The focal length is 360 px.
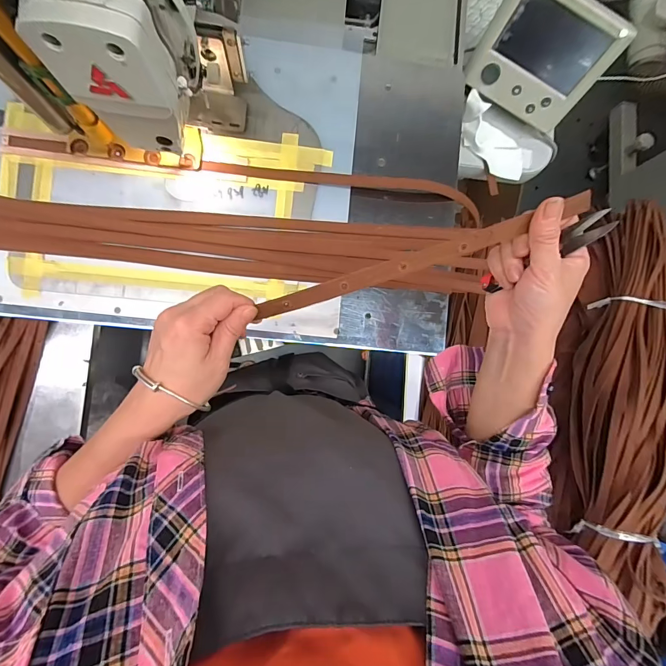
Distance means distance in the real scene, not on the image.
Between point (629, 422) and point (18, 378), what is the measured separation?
124.6cm

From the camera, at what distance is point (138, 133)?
1.414 ft

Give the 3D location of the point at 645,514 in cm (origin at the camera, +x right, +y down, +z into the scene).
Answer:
(63.6, 37.3, 73.9)

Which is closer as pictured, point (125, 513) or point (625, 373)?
point (125, 513)

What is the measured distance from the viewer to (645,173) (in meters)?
1.445

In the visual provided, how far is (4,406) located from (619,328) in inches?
50.75

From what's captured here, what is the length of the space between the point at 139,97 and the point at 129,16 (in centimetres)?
6.7

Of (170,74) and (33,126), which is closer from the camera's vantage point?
(170,74)

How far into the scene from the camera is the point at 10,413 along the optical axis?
72.5 cm

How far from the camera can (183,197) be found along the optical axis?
546mm

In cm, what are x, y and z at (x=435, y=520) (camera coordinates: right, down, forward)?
(6.2, 11.5, 21.8)

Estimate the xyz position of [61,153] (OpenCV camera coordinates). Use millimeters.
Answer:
(-394, -257, 532)

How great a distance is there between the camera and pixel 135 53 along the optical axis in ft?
1.022

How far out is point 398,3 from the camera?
61.0 centimetres

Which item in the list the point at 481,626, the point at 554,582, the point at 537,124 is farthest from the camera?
the point at 537,124

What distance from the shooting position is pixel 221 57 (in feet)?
1.615

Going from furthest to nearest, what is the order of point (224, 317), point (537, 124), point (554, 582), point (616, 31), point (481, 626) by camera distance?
point (537, 124)
point (616, 31)
point (224, 317)
point (554, 582)
point (481, 626)

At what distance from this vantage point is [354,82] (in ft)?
1.923

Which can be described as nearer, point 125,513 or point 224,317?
point 125,513

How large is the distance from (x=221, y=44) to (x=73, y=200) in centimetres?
29.9

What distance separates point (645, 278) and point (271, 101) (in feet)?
2.787

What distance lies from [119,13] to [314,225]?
1.039 feet

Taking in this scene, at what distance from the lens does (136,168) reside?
1.776ft
